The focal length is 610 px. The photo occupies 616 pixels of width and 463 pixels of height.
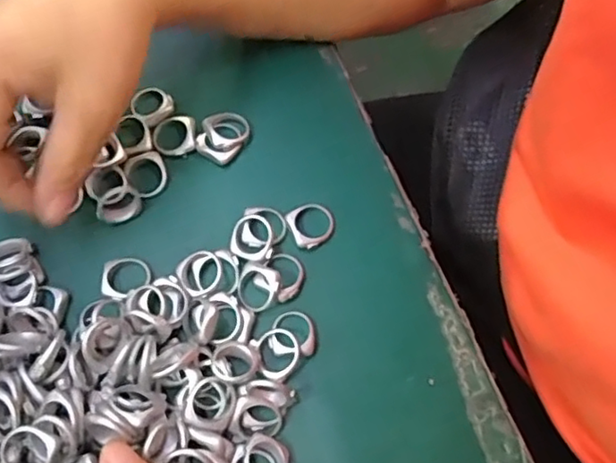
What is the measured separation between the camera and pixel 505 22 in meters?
0.39

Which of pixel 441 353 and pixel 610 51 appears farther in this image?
pixel 441 353

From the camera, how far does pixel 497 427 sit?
0.881 ft

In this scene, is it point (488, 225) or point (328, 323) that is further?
point (488, 225)

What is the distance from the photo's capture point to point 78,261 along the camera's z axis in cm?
29.8

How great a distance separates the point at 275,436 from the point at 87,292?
113 mm

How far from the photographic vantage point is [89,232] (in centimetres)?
30.4

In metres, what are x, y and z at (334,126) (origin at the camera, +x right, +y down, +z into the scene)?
(0.014, -0.055, 0.324)

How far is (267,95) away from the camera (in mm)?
327

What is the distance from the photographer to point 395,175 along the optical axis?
1.021 ft

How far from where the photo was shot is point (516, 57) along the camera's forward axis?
0.38 metres

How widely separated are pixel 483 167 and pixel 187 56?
18.9 centimetres

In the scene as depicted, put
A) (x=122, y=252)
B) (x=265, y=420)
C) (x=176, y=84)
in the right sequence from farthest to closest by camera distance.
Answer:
(x=176, y=84) > (x=122, y=252) > (x=265, y=420)

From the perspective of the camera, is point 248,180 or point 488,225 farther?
point 488,225

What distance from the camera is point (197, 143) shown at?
1.035 ft

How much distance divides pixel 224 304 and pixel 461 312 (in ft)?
0.37

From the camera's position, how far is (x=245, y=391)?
26.6 cm

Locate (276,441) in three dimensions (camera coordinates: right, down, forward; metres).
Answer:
(-0.014, 0.092, 0.263)

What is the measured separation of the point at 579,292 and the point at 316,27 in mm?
182

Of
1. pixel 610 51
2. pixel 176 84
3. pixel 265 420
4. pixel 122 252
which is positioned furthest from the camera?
pixel 176 84

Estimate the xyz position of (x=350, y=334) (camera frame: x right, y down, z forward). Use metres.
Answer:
(0.020, 0.049, 0.285)

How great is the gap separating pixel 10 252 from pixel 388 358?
192mm

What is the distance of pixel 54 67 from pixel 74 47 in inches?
0.44
